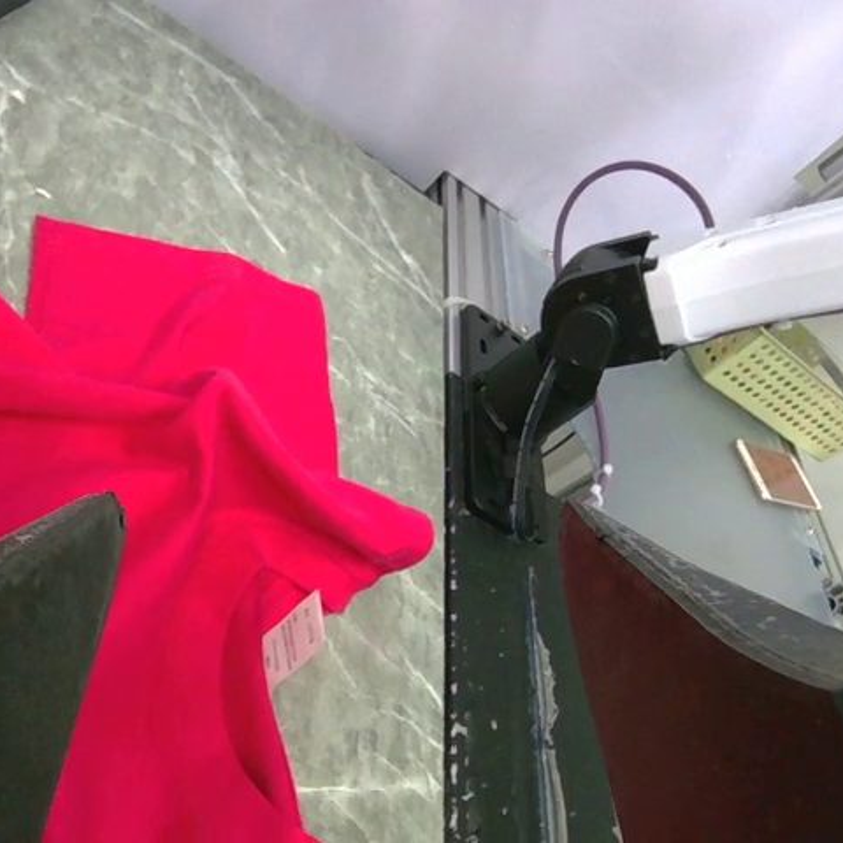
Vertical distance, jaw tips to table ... 7 inches
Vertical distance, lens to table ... 12 inches
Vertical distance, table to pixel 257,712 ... 1 inch
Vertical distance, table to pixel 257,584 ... 1 inch
